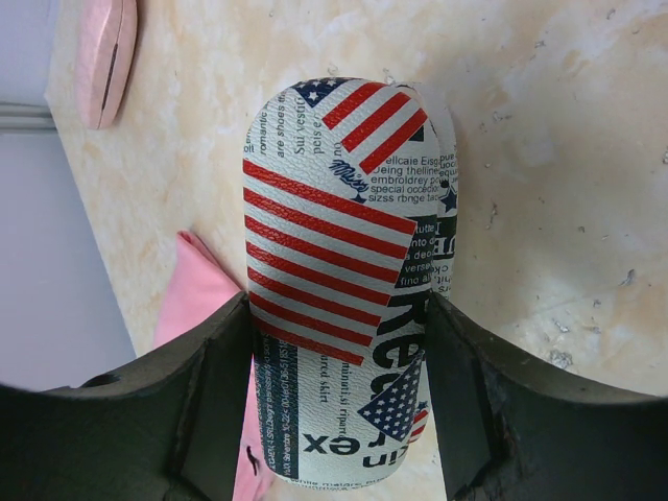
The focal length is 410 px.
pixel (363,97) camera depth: 11.3cm
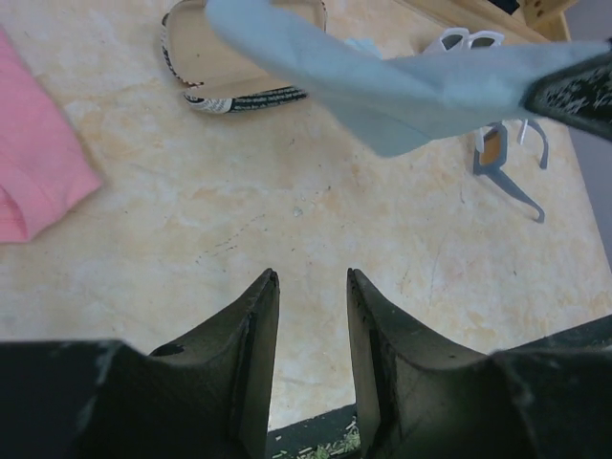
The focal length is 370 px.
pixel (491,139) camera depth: 47.3cm
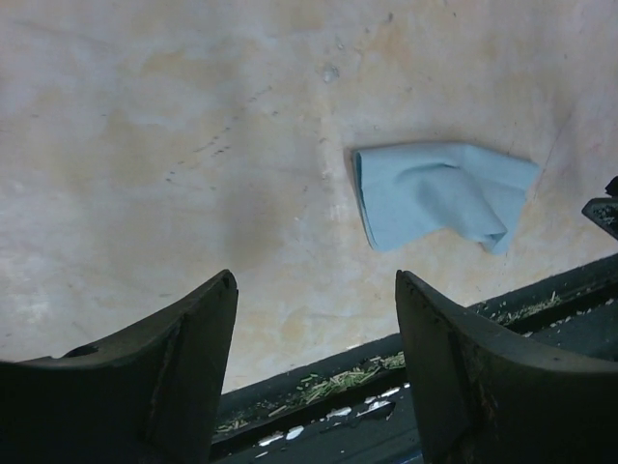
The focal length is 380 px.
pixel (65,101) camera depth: 15.8cm
